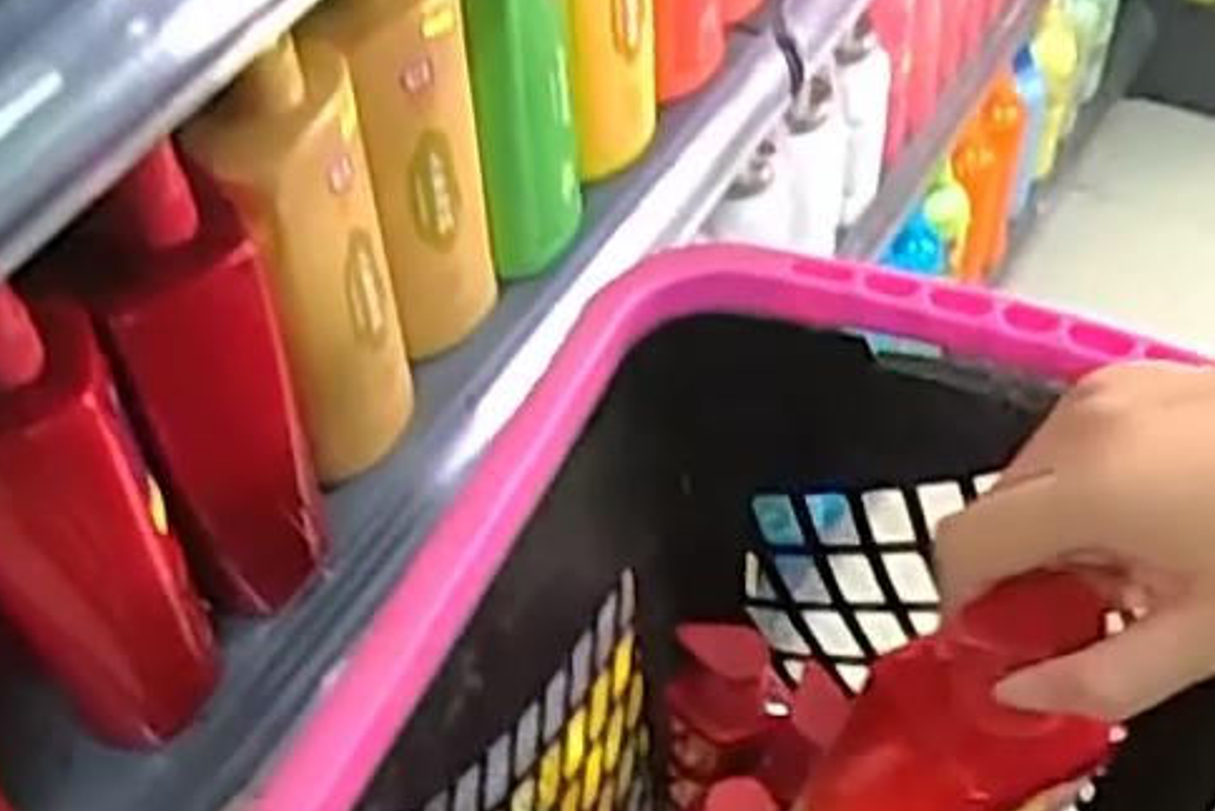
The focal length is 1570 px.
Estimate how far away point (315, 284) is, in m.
0.698
